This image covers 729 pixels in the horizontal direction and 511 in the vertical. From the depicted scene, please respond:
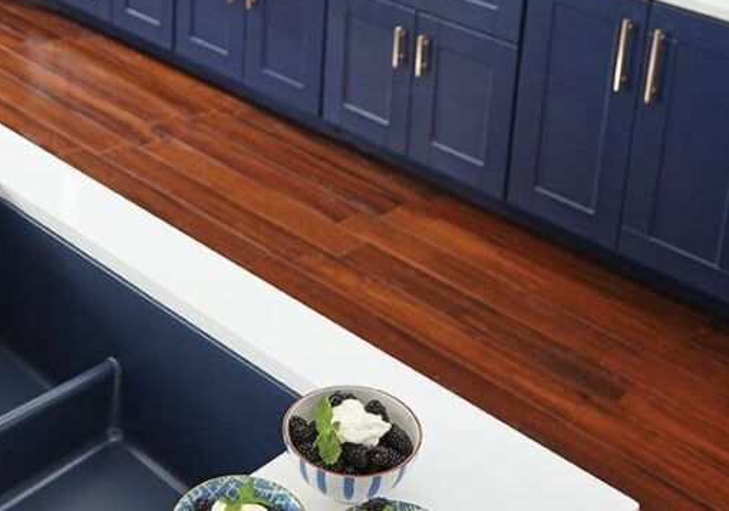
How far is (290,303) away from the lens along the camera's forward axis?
2.08 meters

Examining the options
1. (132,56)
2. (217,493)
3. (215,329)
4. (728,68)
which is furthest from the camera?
(132,56)

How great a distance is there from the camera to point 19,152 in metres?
2.44

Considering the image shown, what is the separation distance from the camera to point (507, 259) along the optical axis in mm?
4113

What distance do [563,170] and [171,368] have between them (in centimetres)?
218

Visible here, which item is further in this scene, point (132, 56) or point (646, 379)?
point (132, 56)

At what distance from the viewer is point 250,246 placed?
13.3 ft

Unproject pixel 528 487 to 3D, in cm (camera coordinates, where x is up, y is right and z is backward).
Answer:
(-28, 20, -176)

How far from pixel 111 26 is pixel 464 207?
6.02ft

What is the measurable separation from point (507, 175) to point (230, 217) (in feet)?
2.73

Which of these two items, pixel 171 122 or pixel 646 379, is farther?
pixel 171 122

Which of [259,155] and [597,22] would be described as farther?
[259,155]

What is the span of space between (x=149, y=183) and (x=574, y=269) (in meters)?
1.33

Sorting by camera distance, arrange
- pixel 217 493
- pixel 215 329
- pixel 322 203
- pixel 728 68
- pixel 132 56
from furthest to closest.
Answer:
pixel 132 56 → pixel 322 203 → pixel 728 68 → pixel 215 329 → pixel 217 493

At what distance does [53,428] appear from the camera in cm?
207

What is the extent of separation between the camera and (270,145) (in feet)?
15.5

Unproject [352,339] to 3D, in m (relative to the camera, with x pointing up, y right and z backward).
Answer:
(-0.12, -0.02, -2.02)

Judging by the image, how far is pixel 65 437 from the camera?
83.1 inches

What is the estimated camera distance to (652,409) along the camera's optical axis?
137 inches

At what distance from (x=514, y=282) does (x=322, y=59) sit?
1.10m

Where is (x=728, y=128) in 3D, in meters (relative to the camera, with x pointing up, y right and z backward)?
(0.32, 0.93, -3.63)

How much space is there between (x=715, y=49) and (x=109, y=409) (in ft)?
6.67

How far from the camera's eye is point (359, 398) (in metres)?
1.74
